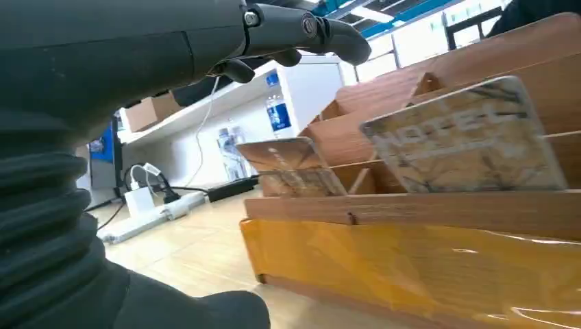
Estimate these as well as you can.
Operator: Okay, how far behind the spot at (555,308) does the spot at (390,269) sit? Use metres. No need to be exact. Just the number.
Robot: 0.05
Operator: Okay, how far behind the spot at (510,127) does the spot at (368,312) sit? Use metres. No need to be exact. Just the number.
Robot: 0.07
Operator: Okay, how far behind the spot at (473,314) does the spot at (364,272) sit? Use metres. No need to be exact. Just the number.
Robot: 0.04
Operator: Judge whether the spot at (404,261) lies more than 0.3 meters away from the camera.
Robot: Nope.
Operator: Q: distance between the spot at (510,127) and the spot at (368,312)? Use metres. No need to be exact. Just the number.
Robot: 0.12
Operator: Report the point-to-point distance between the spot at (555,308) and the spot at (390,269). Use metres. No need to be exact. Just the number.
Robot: 0.06
